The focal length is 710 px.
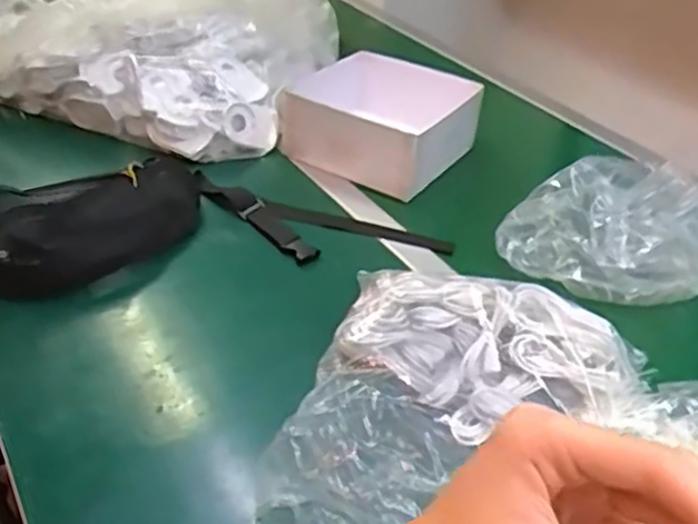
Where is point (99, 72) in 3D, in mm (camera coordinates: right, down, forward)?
(-367, -279, 1043)

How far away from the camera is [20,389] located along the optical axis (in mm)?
642

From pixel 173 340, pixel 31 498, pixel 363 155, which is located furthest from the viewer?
pixel 363 155

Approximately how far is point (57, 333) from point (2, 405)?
4.08 inches

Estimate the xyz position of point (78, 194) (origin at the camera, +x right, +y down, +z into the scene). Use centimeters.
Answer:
(-31.9, -8.0, 82.9)

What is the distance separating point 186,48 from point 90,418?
23.44 inches

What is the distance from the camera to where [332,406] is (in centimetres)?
53.1

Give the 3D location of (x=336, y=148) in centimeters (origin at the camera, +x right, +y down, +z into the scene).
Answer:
(-1.7, -14.8, 94.3)

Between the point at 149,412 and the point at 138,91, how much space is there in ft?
1.78

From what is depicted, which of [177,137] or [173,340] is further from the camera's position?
[177,137]

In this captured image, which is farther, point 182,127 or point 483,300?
point 182,127

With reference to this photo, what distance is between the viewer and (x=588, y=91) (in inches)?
68.91

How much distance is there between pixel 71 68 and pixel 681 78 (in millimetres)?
1323

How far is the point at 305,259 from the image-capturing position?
810 mm

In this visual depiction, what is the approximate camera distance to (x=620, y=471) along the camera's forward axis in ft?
0.74

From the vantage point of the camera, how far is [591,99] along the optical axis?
1.76 meters

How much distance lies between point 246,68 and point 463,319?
0.59 metres

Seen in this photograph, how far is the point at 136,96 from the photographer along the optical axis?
100.3cm

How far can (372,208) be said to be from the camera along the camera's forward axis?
947 mm

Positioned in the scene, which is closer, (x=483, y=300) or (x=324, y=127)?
(x=483, y=300)

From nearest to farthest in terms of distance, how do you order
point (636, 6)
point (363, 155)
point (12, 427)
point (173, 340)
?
point (12, 427)
point (173, 340)
point (363, 155)
point (636, 6)

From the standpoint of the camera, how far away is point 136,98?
1004 mm
